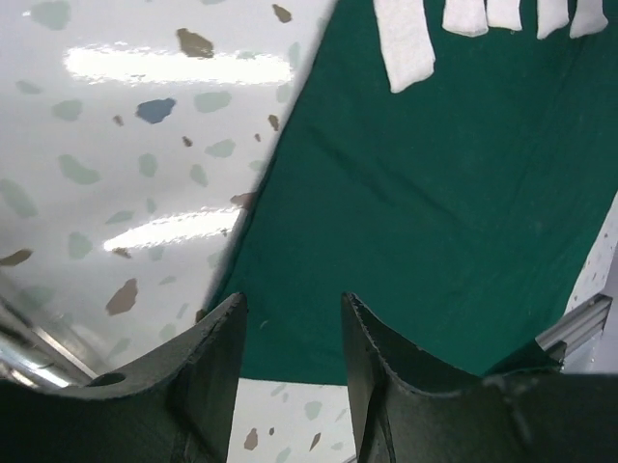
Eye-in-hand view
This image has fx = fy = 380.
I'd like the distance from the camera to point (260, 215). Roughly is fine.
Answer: Maybe 24 cm.
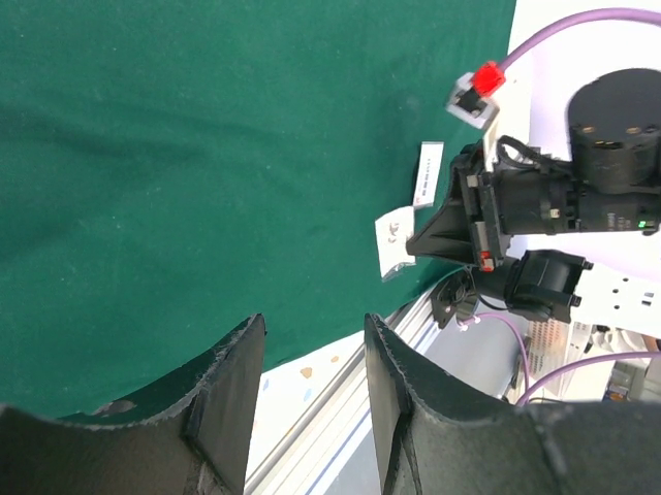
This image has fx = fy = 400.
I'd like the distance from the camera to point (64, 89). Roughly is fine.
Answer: Maybe 17 cm.
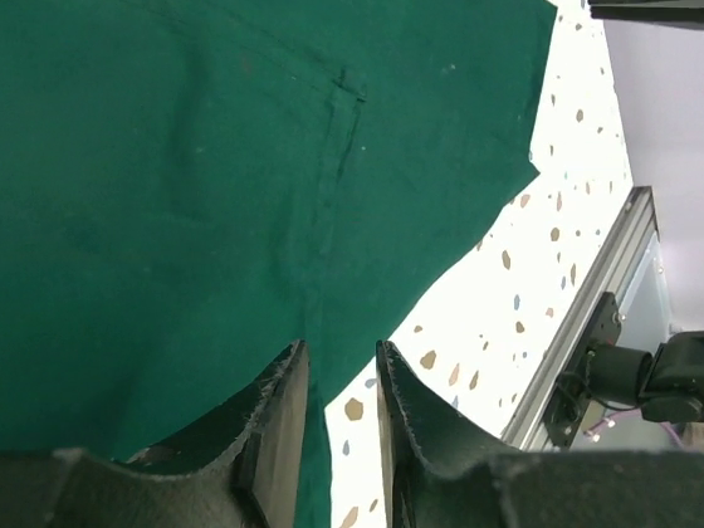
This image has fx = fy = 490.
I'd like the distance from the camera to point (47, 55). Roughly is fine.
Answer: Maybe 15 cm.
